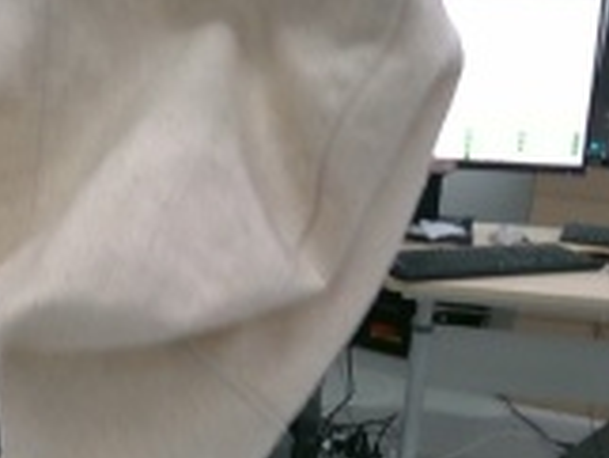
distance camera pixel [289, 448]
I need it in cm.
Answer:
roughly 183.4 cm
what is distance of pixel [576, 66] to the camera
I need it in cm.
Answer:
roughly 166.9 cm
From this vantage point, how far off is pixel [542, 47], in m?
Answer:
roughly 1.669 m
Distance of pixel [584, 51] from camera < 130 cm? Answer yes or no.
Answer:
no
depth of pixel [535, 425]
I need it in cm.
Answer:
roughly 251.6 cm
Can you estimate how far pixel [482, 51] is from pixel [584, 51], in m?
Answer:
roughly 0.190 m
